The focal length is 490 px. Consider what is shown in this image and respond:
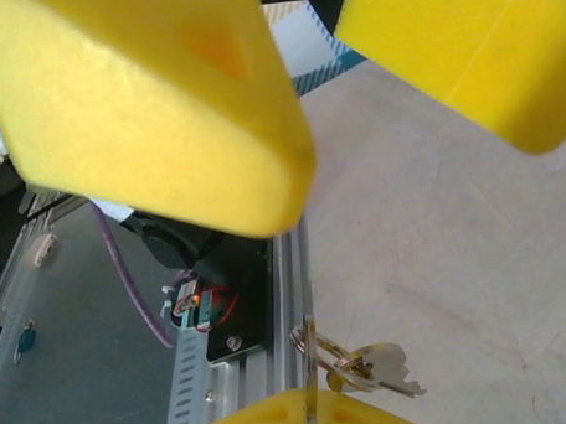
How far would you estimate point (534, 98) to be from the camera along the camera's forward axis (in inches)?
2.79

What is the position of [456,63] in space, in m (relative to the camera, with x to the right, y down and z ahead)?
(0.029, -0.025, 0.082)

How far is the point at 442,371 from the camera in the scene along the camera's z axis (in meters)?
0.328

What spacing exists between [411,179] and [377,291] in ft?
0.385

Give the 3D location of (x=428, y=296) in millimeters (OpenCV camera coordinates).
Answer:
(113, 66, 368)

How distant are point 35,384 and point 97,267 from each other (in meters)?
0.170

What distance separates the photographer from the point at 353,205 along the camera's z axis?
0.474 metres

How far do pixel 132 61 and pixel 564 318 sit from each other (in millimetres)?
335

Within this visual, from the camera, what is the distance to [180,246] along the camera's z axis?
0.414m

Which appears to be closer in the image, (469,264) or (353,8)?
(353,8)

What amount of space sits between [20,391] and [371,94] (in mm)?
571

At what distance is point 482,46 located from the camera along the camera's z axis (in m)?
0.076

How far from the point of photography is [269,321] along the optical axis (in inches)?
17.38

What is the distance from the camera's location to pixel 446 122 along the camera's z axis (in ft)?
1.536

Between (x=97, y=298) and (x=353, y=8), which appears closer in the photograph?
(x=353, y=8)

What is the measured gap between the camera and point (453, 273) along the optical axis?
1.206 feet

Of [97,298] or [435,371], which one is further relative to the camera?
[97,298]
